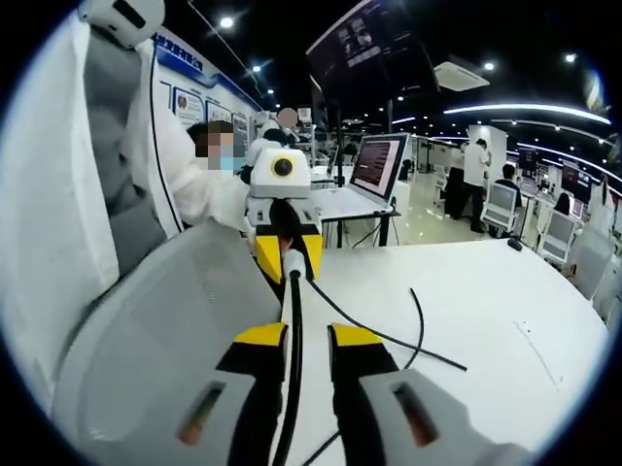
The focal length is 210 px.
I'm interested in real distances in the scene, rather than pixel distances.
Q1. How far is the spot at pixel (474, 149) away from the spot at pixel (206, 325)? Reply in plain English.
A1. ~3.80 m

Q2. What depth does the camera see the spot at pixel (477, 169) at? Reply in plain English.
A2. It's 2.34 m away.

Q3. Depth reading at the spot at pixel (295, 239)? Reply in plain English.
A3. Looks like 0.21 m.

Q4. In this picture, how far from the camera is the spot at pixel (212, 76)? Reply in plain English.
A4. It's about 2.01 m away.

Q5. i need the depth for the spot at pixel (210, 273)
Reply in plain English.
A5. The depth is 0.29 m.

